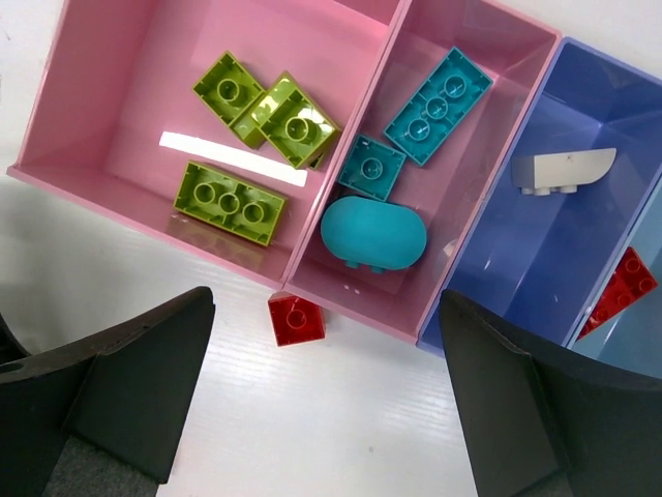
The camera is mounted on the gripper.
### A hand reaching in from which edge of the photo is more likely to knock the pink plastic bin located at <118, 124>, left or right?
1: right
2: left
2

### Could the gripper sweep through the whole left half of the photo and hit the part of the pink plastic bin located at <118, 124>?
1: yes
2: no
1

